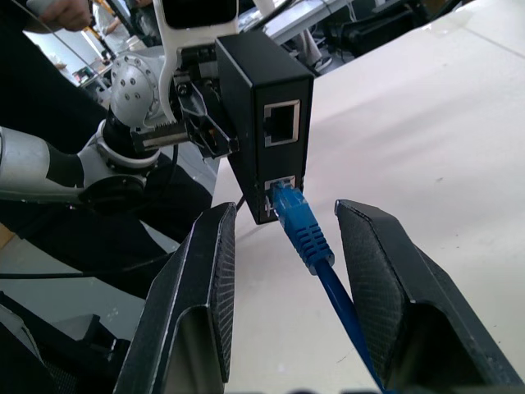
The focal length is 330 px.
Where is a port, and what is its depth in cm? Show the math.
Position in the image: (281, 115)
Edges: (281, 102), (281, 144)
Size in the image = 144 − 102 = 42 px
Actual size ≈ 1.4 cm
Distance = focal length × actual size ÷ size in the image = 330 × 1.4 ÷ 42 = 11.0 cm
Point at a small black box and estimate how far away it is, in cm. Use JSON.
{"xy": [267, 88], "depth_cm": 9.7}
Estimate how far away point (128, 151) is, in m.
0.32
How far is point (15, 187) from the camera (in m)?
0.28
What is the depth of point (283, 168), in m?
0.12
